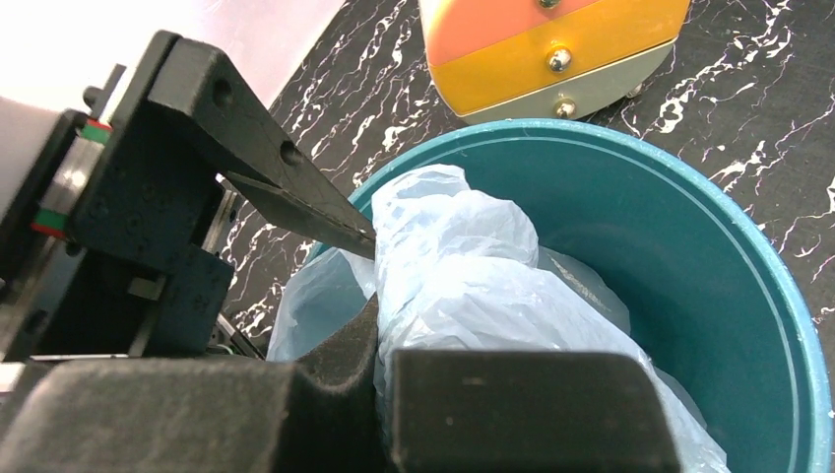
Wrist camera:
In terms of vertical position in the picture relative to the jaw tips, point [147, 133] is further up.
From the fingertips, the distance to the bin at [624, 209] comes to 15.6 cm.
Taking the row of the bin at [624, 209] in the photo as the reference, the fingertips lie below it.
